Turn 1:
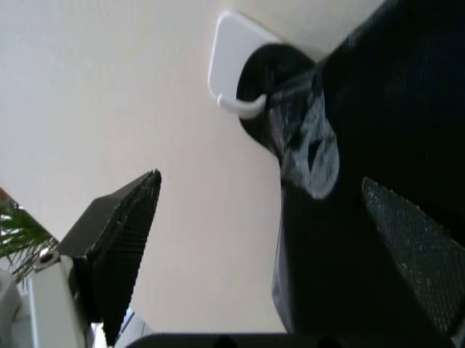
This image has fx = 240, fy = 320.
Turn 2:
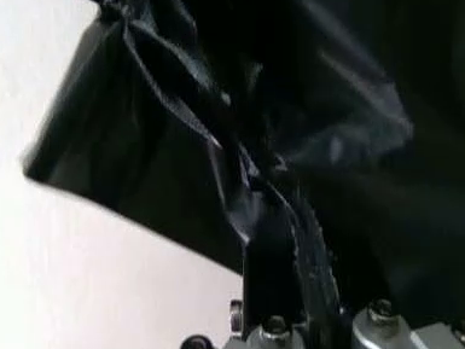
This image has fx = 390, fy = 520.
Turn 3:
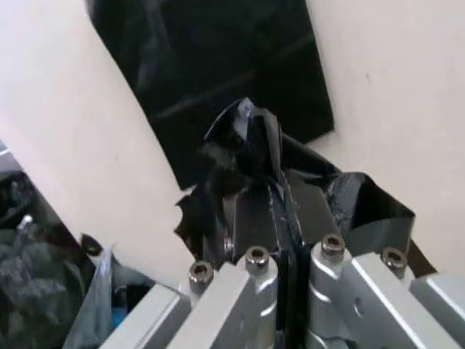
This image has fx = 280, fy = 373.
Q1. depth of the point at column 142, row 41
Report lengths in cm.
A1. About 42.6 centimetres.

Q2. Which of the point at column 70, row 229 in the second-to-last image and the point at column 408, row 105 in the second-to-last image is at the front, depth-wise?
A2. The point at column 408, row 105 in the second-to-last image.

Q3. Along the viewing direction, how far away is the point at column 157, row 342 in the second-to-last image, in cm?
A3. About 46.6 centimetres.

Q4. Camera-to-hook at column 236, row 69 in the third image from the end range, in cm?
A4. About 16.6 centimetres.

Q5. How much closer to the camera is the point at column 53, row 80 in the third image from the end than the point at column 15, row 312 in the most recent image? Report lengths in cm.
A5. 35.8 centimetres.

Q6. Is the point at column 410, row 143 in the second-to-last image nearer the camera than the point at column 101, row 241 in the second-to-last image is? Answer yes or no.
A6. Yes.

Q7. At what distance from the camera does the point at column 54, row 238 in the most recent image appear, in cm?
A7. About 81.2 centimetres.

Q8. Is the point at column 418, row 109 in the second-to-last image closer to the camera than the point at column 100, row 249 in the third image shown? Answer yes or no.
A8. Yes.

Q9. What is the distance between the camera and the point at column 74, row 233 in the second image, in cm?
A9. About 40.9 centimetres.

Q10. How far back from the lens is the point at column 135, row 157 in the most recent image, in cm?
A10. About 58.3 centimetres.

